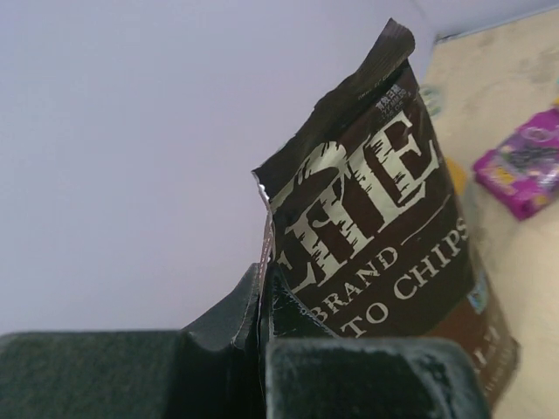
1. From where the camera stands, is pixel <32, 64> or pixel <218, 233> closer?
pixel <32, 64>
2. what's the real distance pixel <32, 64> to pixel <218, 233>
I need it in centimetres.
40.0
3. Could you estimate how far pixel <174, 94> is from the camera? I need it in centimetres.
59.7
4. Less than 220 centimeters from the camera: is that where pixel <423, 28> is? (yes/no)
Yes.
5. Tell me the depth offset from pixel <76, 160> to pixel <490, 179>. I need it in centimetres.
8.6
